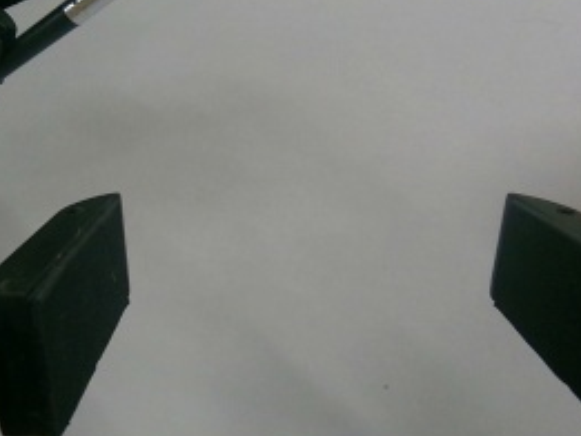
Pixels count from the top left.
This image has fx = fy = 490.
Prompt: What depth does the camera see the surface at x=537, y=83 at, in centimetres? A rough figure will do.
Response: It's about 27 cm away.

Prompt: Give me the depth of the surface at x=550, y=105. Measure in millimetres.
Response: 259 mm, roughly.

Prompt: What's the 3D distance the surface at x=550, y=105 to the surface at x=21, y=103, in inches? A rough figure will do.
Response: Around 13 in.

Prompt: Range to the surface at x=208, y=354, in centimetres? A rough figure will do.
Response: Its depth is about 19 cm.

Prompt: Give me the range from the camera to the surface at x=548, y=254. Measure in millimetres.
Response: Somewhere near 88 mm.

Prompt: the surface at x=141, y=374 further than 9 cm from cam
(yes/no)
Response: yes

